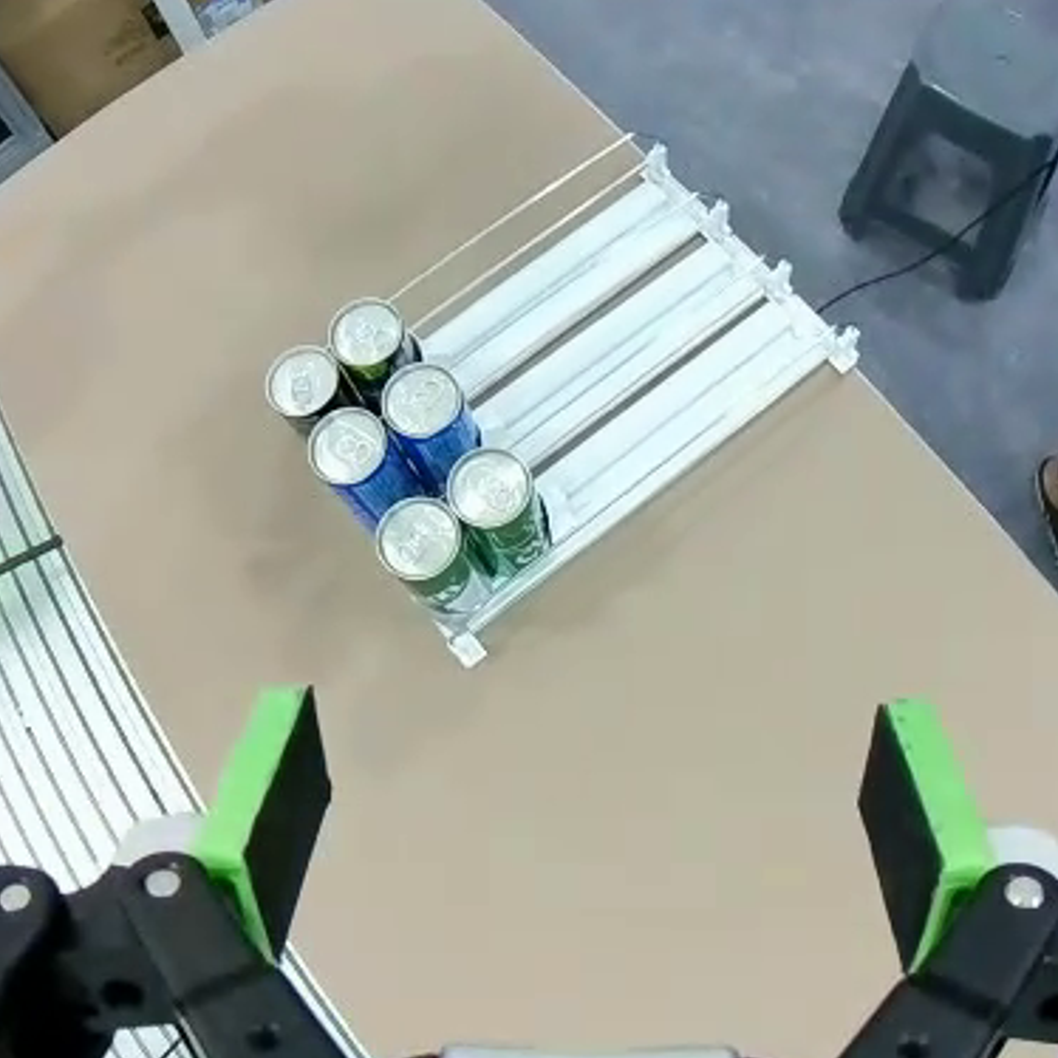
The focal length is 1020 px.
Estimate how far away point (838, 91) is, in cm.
196.5
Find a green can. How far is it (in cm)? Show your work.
Pixel: (496, 496)
Edge pixels: (470, 528), (534, 487)
Apparent span = sqrt((534 - 470)**2 + (528 - 487)**2) = 76 px
Actual span ~ 4.6 cm
Distance from the camera = focal length * actual span / apparent span = 1020 * 4.6 / 76 = 61.7 cm
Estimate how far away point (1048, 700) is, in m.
0.669
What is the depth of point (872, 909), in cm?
62.6
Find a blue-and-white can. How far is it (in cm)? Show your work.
Pixel: (425, 408)
Edge pixels: (401, 442), (466, 402)
Apparent span = sqrt((466 - 401)**2 + (442 - 402)**2) = 76 px
Actual span ~ 4.8 cm
Distance from the camera = focal length * actual span / apparent span = 1020 * 4.8 / 76 = 64.4 cm
